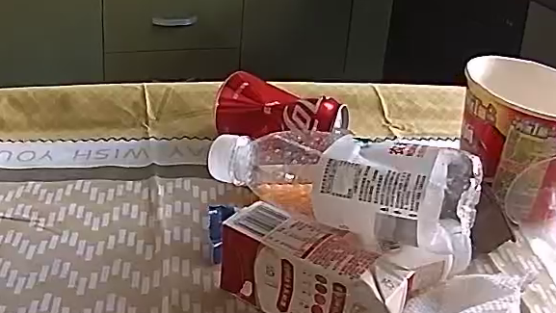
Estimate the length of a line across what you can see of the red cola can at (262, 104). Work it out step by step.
Real size ~ 10.9 cm
Opposite edges: (216, 104), (342, 104)
Size in the image = 342 - 216 = 126 px
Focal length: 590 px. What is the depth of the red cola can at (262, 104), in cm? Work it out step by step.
Depth = focal length * real size / size in the image = 590 * 10.9 / 126 = 51.0 cm
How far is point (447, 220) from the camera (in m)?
0.312
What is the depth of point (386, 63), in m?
1.785
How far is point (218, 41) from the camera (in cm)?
196.9
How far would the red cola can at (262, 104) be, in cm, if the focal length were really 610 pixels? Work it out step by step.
Depth = focal length * real size / size in the image = 610 * 10.9 / 126 = 52.8 cm
